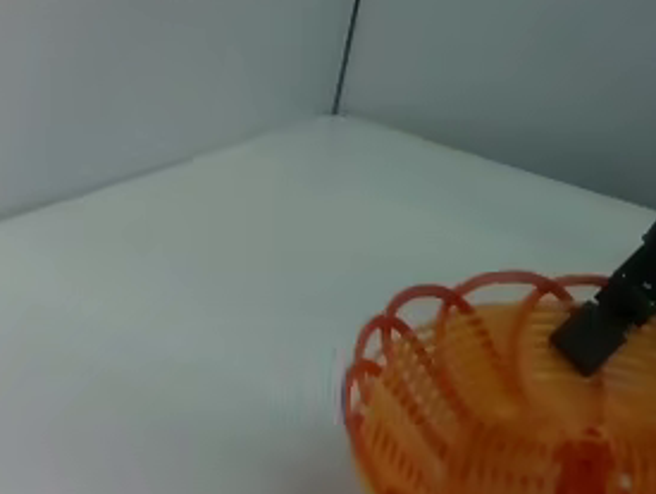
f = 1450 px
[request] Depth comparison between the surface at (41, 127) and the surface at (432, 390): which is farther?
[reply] the surface at (41, 127)
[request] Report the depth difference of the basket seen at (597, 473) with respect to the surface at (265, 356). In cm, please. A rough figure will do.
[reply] -11 cm
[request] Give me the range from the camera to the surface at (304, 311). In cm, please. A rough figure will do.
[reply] 59 cm
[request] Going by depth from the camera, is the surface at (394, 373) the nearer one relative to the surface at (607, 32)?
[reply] yep
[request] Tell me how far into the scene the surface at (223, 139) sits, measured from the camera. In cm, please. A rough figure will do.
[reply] 77 cm
